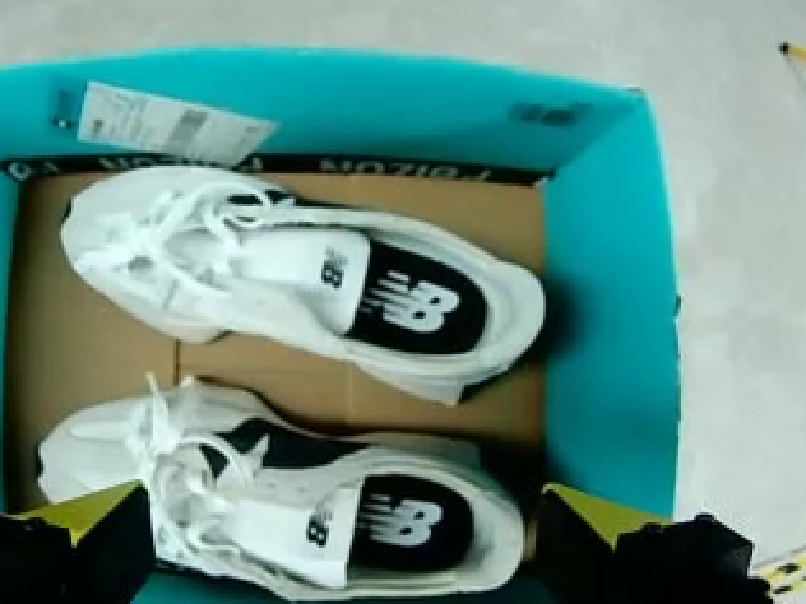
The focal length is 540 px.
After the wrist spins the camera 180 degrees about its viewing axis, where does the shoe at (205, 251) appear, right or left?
right
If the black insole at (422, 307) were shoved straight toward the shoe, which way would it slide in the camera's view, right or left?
left
